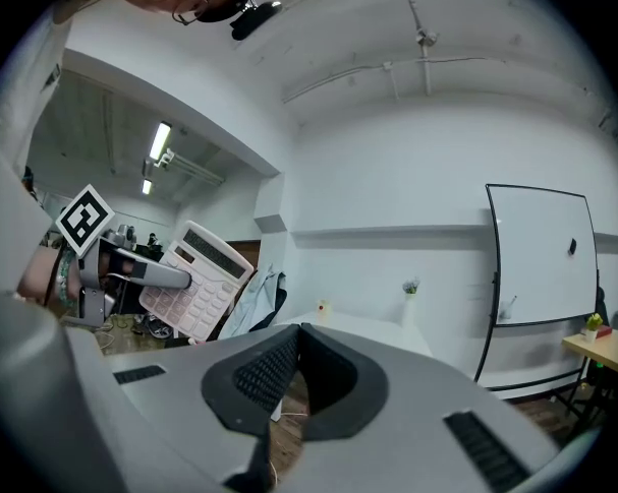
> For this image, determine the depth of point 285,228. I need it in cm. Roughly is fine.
157 cm
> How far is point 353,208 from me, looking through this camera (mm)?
1297 mm
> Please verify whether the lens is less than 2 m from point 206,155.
no
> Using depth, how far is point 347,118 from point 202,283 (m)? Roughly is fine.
2.23 m
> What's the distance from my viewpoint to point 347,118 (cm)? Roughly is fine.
156 cm
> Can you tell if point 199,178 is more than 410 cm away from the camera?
no
